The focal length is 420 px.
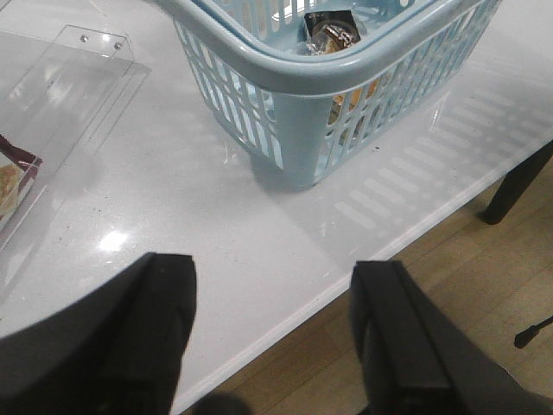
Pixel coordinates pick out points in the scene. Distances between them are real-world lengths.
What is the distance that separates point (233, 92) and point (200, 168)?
106mm

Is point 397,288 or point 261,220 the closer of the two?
point 397,288

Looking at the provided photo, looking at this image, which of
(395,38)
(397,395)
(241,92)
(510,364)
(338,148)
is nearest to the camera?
(397,395)

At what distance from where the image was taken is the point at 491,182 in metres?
0.406

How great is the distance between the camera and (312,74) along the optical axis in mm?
230

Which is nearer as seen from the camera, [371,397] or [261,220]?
[371,397]

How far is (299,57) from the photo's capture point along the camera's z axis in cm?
23.6

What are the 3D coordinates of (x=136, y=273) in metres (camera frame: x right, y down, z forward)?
(-0.033, 0.020, 0.100)

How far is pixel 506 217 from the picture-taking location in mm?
1264

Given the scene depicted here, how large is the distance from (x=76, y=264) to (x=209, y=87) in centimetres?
19.9

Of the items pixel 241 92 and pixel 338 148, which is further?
pixel 338 148

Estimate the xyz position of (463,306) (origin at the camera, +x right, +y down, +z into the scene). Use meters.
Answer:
(0.496, 0.315, 1.137)

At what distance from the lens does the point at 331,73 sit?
23.1 centimetres

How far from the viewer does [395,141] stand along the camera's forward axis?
0.433 metres

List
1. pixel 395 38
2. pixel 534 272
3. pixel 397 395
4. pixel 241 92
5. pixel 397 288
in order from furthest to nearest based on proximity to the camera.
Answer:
pixel 534 272, pixel 241 92, pixel 395 38, pixel 397 288, pixel 397 395

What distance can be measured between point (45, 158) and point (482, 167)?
43.7cm

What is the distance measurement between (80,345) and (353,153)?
1.202 ft

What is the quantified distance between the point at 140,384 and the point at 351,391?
1.074 meters

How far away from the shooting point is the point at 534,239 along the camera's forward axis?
122.7 cm

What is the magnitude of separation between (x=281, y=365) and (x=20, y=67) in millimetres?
864

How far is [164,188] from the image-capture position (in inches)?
16.27

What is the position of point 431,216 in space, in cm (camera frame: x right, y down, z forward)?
(14.2, 2.6, 39.0)

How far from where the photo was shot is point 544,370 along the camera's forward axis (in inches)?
41.36
